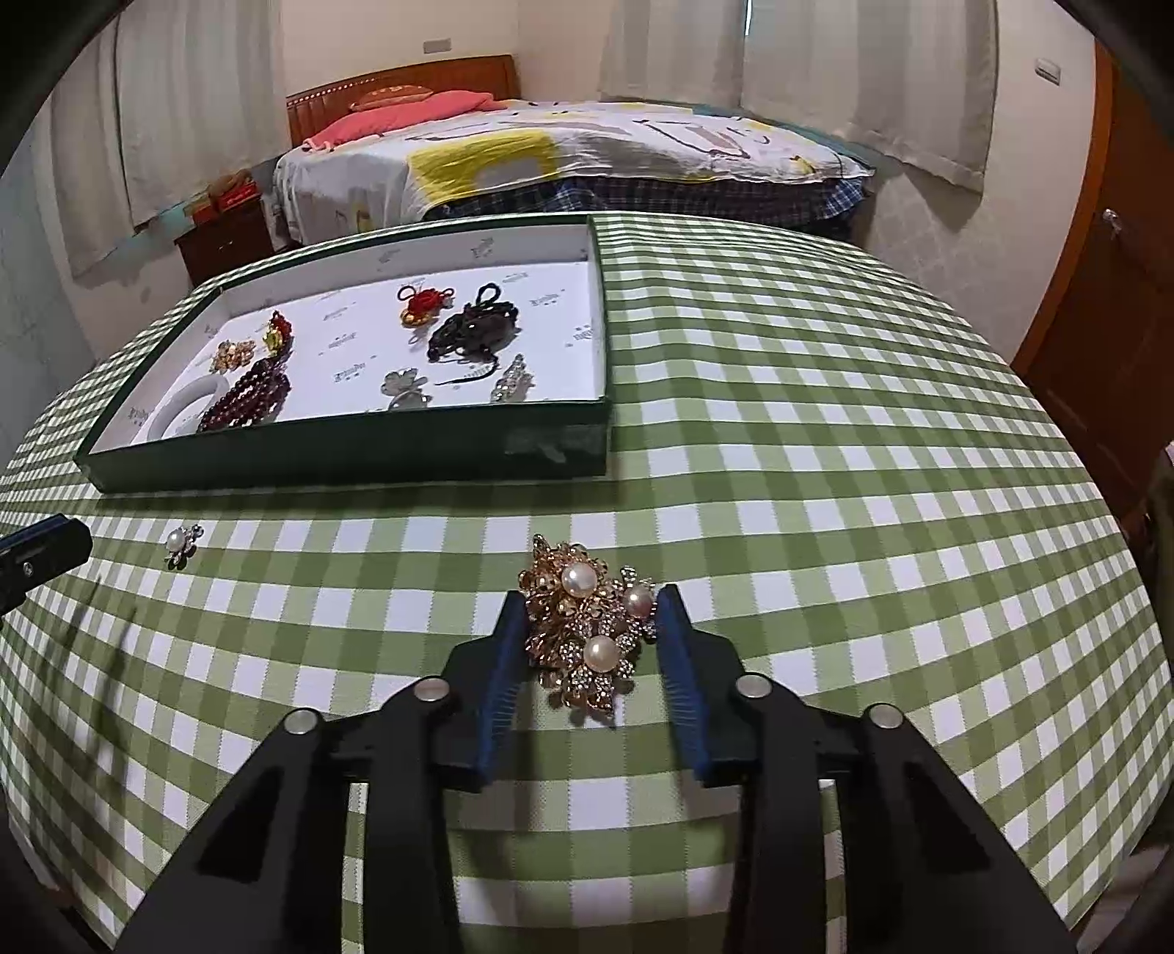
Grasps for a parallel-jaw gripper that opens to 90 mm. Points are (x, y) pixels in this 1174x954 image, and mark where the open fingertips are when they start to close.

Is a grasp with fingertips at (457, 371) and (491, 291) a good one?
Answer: Yes

